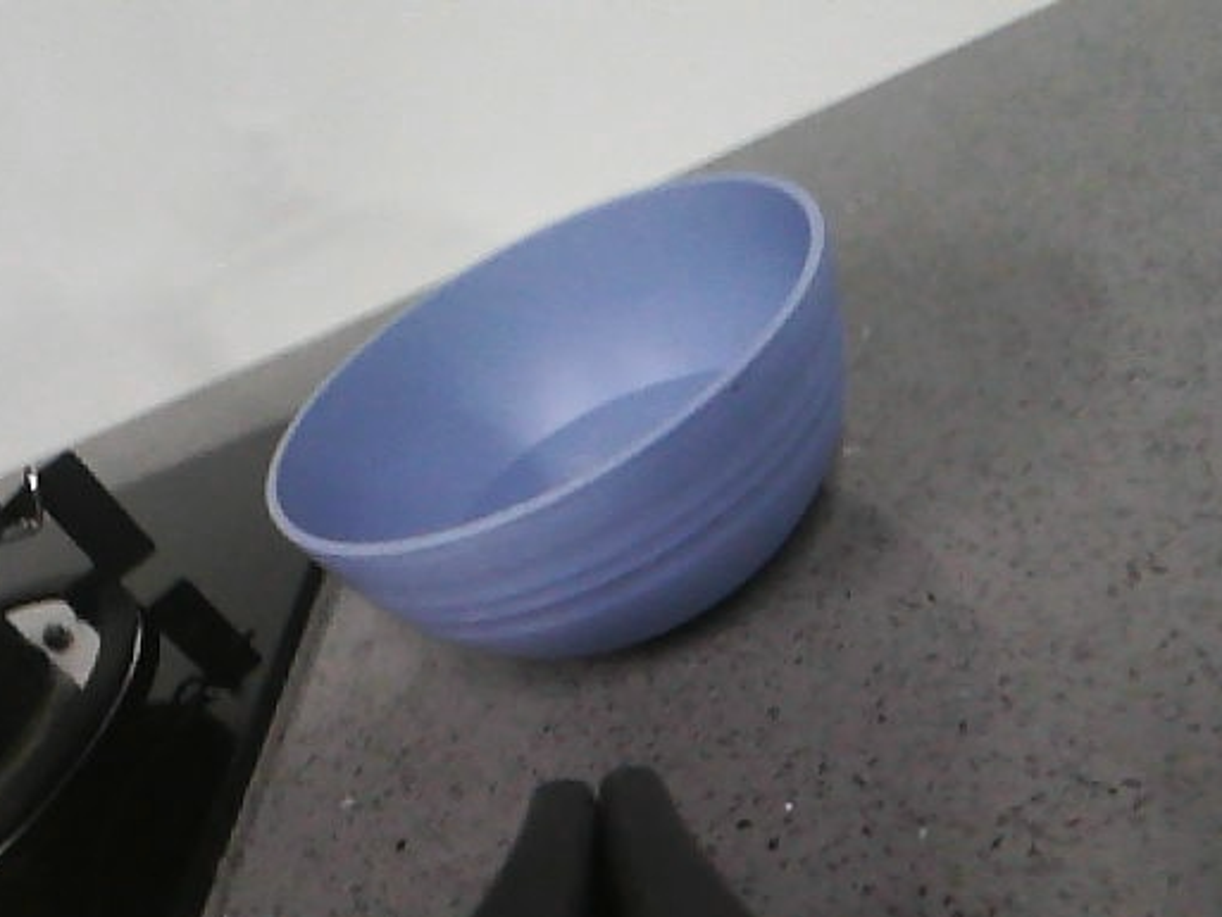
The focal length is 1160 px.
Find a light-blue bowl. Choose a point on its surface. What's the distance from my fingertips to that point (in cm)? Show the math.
Where the fingertips would meet: pixel (609, 863), depth ≈ 11.7 cm
Light-blue bowl: pixel (584, 439), depth ≈ 35.1 cm
Forward = object depth - fingertip depth = 35.1 - 11.7 = 23.4 cm
Right of the fingertips ≈ -0.6 cm
Down from the fingertips ≈ -6.4 cm
Total distance = √(forward² + right² + down²) = √(23.4² + (-0.6)² + (-6.4)²) = 24.3 cm
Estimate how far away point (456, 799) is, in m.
0.282
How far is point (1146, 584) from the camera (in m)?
0.236
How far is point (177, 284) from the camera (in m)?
0.585
